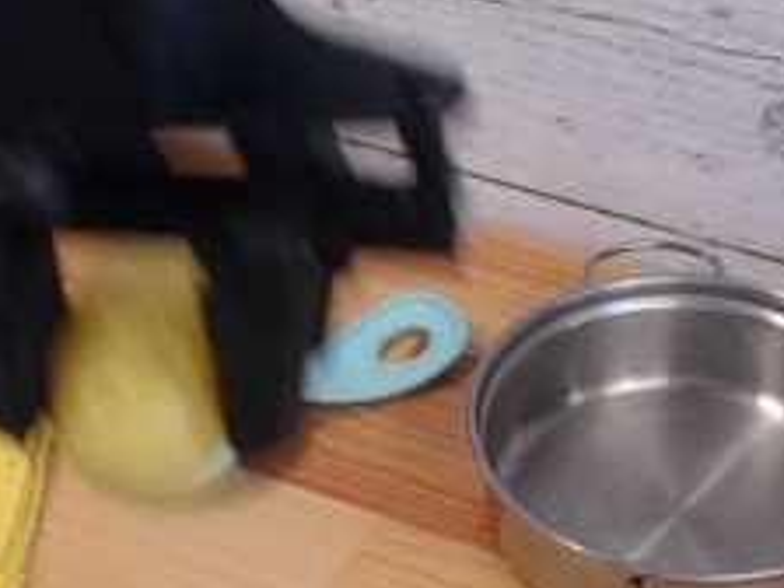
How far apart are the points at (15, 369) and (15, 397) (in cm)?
0.4
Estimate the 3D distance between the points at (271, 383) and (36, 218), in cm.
4.2
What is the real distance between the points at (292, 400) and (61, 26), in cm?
7.0
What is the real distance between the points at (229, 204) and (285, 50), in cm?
2.3
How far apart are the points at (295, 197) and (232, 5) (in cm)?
3.2
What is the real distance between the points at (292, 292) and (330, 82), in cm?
3.0
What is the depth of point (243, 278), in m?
0.303
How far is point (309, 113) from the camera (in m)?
0.292
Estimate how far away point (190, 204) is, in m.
0.309
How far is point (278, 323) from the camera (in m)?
0.309
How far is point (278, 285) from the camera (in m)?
0.302
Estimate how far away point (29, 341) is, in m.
0.339
